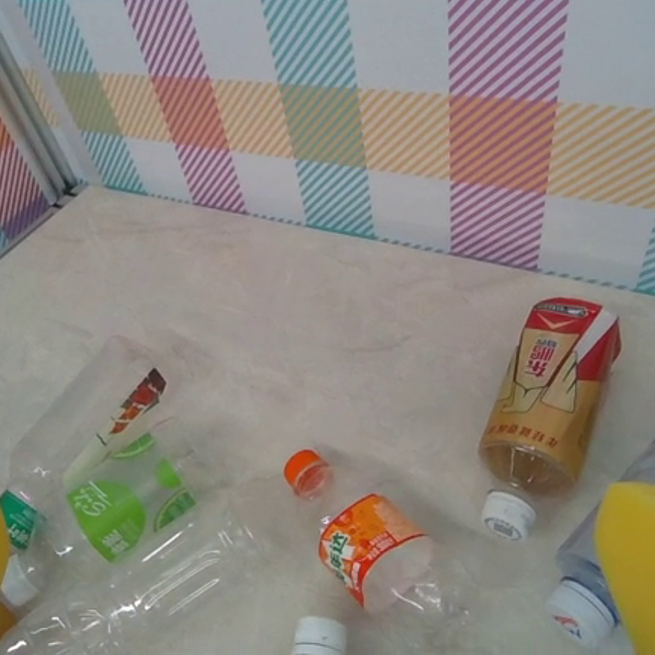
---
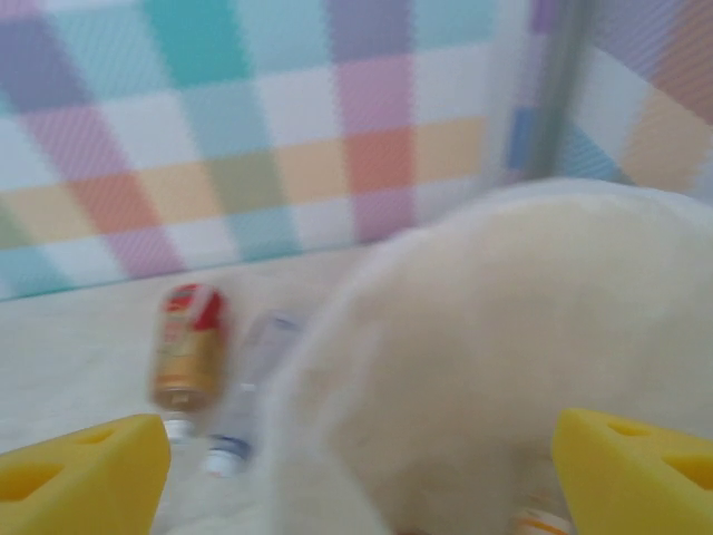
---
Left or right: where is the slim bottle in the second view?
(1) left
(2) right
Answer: 1
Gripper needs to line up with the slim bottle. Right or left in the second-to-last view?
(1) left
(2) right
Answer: 2
